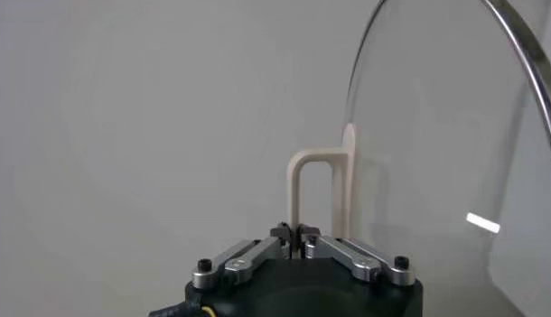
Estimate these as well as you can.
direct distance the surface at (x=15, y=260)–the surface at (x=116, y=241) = 25 centimetres
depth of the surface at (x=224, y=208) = 56 centimetres
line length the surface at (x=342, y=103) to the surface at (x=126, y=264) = 54 centimetres
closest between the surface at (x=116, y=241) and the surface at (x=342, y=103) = the surface at (x=342, y=103)
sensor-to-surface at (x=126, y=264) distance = 61 centimetres
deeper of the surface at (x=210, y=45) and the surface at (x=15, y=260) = the surface at (x=15, y=260)
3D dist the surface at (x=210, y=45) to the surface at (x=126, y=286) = 52 centimetres
